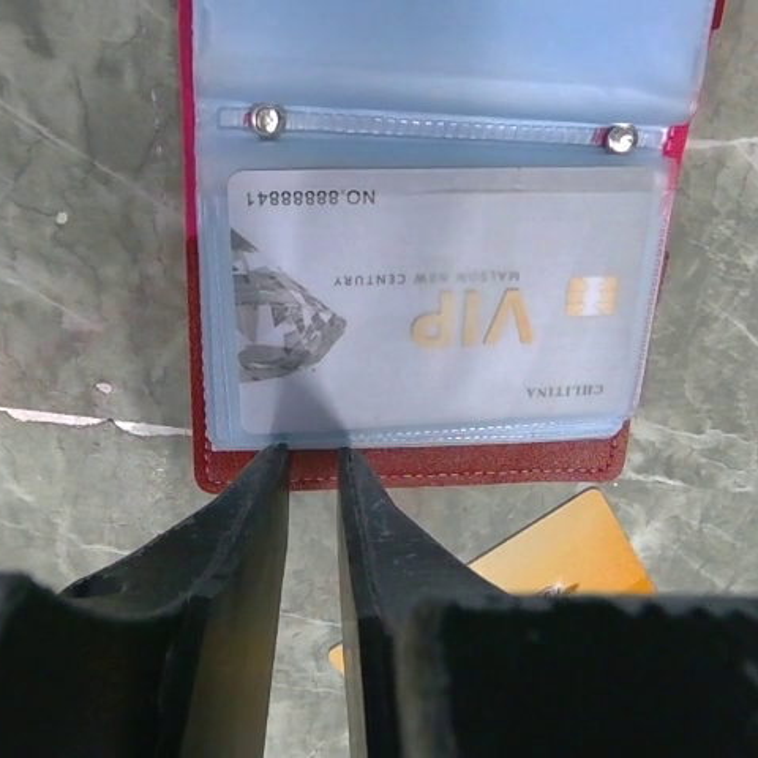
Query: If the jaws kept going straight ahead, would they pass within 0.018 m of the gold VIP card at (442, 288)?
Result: No.
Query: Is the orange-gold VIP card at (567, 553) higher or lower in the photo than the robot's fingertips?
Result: Lower.
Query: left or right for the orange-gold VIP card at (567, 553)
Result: Right.
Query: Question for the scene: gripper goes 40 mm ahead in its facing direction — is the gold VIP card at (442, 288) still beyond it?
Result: No.
